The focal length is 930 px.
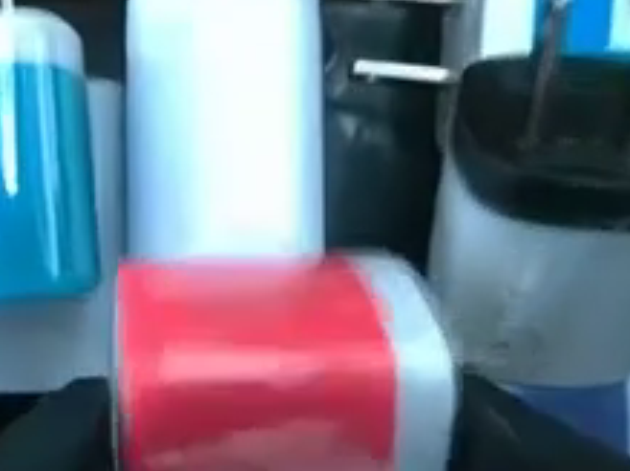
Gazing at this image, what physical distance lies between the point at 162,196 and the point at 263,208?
0.013 meters

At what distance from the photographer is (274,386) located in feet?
0.308

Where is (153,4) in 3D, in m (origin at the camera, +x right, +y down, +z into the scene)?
(-0.022, -0.031, 0.123)

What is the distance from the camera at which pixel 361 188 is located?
0.160m

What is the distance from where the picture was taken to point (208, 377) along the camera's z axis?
0.093m

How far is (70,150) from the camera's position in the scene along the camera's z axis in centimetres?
10.9

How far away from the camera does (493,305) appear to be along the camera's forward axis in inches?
4.76

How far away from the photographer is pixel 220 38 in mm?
122

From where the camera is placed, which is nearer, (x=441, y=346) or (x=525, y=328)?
(x=441, y=346)

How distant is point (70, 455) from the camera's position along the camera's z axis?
0.079m

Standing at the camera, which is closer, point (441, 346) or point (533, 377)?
point (441, 346)

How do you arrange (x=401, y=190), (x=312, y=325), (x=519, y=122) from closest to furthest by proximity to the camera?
(x=312, y=325) < (x=519, y=122) < (x=401, y=190)

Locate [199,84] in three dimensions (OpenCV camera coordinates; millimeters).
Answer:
(-15, -20, 121)

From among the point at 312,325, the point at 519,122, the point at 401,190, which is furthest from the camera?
the point at 401,190

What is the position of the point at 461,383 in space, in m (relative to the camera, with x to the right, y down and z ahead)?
(0.015, 0.016, 0.104)

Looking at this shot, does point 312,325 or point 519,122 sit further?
point 519,122

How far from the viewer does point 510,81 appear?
122 millimetres

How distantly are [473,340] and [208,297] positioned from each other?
0.040m

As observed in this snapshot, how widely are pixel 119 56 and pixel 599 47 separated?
78 mm

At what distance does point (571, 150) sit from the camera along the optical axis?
0.378 ft

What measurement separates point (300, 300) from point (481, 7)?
5.7 centimetres
